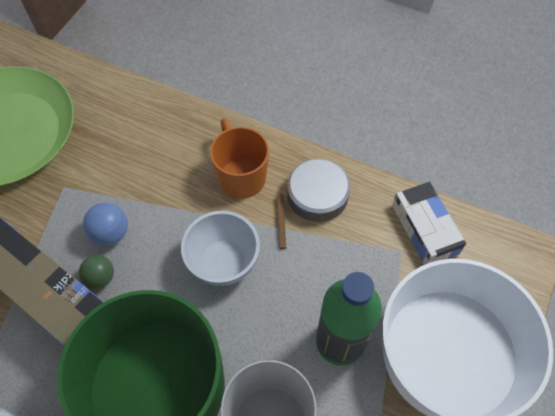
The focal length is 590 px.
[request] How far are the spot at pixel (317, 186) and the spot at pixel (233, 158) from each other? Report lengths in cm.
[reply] Around 13.3 centimetres.
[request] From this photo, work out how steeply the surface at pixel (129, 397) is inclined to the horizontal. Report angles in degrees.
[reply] Around 0 deg.
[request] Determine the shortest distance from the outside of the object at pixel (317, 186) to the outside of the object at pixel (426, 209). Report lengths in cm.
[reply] Around 6.1 centimetres.
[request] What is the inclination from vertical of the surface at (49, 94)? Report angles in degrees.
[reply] Around 53 deg.
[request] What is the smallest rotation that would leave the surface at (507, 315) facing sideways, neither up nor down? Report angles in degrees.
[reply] Around 11 deg.
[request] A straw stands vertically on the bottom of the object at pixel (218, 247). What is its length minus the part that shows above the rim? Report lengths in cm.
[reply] Around 4.5 centimetres.
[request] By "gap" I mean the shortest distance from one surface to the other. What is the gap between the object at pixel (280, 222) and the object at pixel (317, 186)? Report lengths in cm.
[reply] Around 0.6 centimetres.
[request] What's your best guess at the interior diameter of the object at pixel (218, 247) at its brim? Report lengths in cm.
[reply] Around 8.8 centimetres.
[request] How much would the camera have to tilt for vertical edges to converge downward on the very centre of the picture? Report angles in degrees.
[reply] Around 28 deg.
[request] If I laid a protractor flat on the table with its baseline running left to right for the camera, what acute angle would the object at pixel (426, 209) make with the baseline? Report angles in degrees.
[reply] Around 69 deg.
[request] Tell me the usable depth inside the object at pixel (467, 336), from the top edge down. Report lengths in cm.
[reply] Around 7.0 centimetres.
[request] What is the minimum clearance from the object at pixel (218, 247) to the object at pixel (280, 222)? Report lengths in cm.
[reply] Around 3.7 centimetres.
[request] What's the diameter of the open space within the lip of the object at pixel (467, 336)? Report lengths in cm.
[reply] Around 17.5 centimetres.
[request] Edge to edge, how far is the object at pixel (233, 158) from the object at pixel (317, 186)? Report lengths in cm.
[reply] Around 3.1 centimetres.
